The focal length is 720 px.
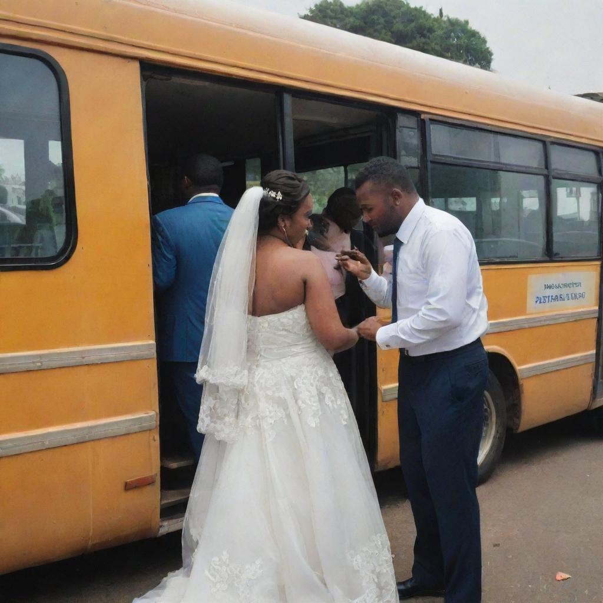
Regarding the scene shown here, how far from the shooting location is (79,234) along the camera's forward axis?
10.3ft

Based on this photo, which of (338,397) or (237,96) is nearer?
(338,397)

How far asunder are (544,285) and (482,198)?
951mm

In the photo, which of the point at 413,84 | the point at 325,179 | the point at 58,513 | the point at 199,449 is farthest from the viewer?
the point at 325,179

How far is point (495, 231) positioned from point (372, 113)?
1.33m

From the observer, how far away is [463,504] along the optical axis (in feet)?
10.2

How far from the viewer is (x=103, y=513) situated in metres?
3.24

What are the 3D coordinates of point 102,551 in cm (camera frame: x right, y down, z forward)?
(-115, 144, 417)

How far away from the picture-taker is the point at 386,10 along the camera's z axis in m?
45.6

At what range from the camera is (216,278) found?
3172 mm

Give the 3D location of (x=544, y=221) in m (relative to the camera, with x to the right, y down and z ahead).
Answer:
(1.84, -0.61, 5.48)

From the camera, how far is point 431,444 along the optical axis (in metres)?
3.10

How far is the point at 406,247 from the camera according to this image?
10.4 feet

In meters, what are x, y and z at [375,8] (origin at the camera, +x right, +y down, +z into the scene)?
(4.71, -18.66, 45.97)

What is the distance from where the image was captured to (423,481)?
3352 millimetres

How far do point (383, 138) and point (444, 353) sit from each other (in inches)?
73.3

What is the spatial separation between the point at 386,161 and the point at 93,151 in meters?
1.29

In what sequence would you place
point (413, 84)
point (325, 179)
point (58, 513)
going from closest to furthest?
1. point (58, 513)
2. point (413, 84)
3. point (325, 179)

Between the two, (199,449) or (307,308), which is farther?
(199,449)

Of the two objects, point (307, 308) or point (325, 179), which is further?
point (325, 179)

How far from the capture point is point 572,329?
18.7 feet

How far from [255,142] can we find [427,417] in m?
3.19

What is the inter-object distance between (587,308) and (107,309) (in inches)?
163
